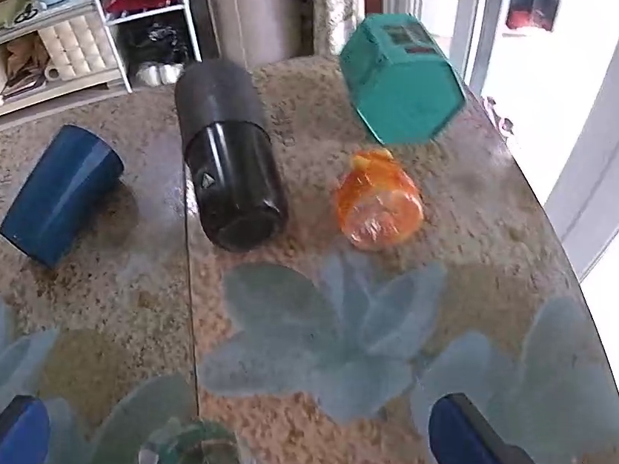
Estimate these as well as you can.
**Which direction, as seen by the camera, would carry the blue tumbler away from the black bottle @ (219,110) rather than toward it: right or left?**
Left

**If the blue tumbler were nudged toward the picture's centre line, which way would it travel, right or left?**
Right

